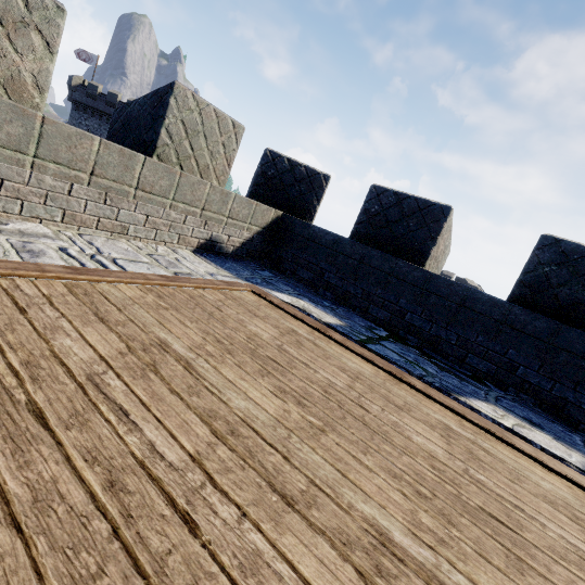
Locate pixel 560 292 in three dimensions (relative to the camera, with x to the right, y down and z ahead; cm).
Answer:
(333, -1, 440)

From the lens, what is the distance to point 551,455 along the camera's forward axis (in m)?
3.01

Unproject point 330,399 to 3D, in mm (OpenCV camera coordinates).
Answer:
(246, 700, 2302)

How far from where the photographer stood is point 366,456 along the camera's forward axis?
1.85 meters

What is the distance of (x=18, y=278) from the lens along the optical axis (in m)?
2.19

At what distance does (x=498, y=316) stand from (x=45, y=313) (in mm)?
4776

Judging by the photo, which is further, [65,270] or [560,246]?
[560,246]

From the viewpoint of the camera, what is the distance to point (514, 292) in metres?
4.65

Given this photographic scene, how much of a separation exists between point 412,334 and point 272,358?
3126 mm

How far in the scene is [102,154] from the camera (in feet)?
11.8

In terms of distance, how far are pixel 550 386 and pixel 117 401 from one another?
186 inches

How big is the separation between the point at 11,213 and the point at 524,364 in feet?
19.2

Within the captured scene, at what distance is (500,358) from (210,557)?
449 cm

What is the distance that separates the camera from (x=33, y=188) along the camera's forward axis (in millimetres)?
3269

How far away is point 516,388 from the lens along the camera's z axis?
4.39 meters

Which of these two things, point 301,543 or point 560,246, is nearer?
point 301,543

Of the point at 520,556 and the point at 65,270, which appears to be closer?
the point at 520,556

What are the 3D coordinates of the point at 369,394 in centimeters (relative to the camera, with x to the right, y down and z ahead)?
(57, 76, 264)

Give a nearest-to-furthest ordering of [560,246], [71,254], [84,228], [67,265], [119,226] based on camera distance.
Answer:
[67,265] → [71,254] → [84,228] → [119,226] → [560,246]

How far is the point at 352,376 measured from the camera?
288 cm

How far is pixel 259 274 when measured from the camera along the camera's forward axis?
5.46 meters

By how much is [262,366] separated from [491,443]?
184 centimetres

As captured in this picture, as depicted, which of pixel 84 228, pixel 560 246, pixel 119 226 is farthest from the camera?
pixel 560 246
